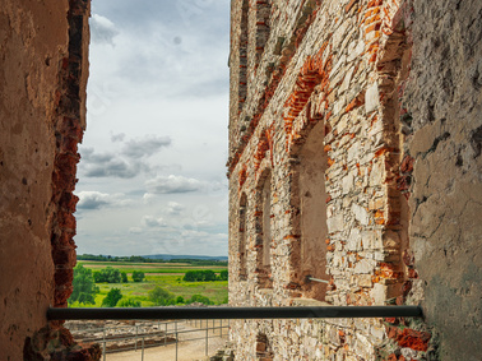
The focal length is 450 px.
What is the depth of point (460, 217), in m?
2.23
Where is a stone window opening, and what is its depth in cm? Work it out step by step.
Pixel: (395, 157)
Edges: (395, 32), (401, 295)
Size in the image = sqrt((401 - 395)^2 + (295 - 32)^2) = 263 px
Real size: about 220.0 cm
Distance from the camera = focal length * real size / size in the image = 450 * 220.0 / 263 = 376.4 cm
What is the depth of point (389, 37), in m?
3.72
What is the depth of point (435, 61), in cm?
240.8
